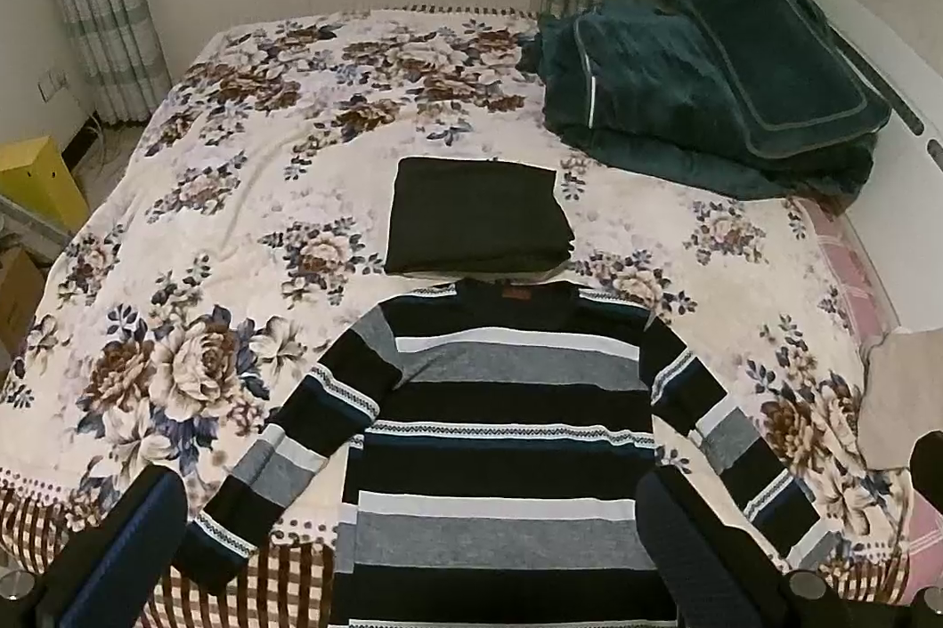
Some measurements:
(1) How far into the scene is the flowered bed sheet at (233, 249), counting from the camera?
Solution: 959 mm.
(2) narrower than 160 mm, the black garment at (460, 213)?
Solution: Nope.
(3) the depth at the black garment at (460, 213)?
Solution: 914 mm.
(4) Quick check: how far is the black garment at (460, 213) from the flowered bed sheet at (233, 249)?
Solution: 413 mm.
